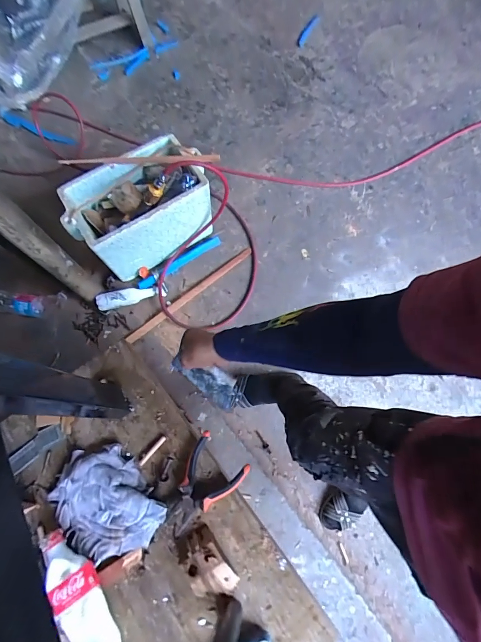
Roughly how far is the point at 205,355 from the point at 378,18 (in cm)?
187.4

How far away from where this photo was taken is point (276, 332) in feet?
1.465

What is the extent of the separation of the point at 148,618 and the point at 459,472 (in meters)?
0.496

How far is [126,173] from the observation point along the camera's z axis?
1.103 metres

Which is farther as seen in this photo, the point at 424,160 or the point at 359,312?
the point at 424,160

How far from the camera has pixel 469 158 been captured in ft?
4.554

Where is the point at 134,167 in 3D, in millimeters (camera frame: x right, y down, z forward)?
(-342, -495, 1096)

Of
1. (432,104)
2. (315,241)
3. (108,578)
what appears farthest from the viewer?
(432,104)

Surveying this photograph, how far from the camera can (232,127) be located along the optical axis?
4.777 ft

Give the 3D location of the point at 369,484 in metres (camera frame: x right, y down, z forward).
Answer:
(0.188, 0.239, 0.494)

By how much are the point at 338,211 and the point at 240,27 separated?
3.652 feet

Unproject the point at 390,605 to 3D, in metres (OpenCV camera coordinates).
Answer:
(0.460, 0.872, 1.040)

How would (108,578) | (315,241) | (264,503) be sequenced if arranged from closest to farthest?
(108,578) → (264,503) → (315,241)

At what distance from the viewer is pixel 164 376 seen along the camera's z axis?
3.634ft

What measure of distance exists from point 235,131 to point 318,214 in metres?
0.522

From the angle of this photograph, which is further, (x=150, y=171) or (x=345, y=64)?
(x=345, y=64)

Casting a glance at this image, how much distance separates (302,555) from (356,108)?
5.459 feet

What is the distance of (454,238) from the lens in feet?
4.335

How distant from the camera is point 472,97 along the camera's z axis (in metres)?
1.459

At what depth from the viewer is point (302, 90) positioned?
1479 millimetres

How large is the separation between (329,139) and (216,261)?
727 millimetres

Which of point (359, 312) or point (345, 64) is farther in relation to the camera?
point (345, 64)

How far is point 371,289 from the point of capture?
4.140 feet
